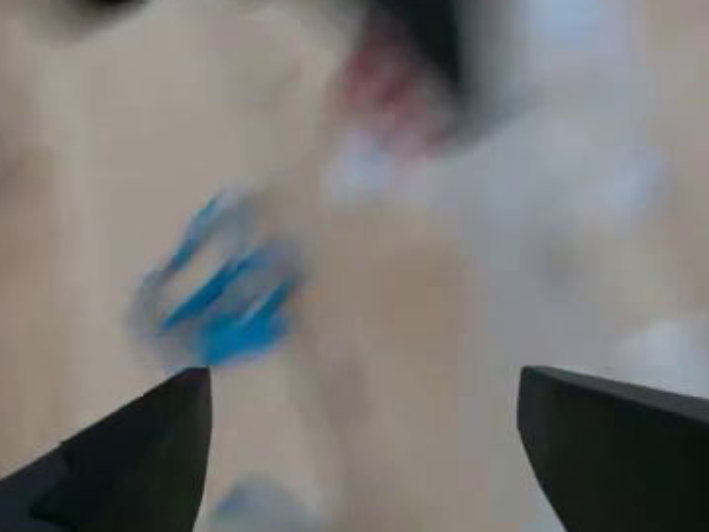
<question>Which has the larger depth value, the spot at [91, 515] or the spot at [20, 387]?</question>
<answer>spot at [20, 387]</answer>
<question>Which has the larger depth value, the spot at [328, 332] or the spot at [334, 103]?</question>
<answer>spot at [334, 103]</answer>
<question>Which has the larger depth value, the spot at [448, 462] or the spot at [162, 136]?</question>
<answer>spot at [162, 136]</answer>
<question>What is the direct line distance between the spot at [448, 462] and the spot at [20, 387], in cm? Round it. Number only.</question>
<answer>20</answer>
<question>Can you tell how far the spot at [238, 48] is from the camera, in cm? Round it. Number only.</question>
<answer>36</answer>
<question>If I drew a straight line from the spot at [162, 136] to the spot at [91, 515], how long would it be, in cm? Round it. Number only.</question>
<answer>31</answer>
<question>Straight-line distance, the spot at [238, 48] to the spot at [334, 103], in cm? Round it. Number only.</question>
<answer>7</answer>
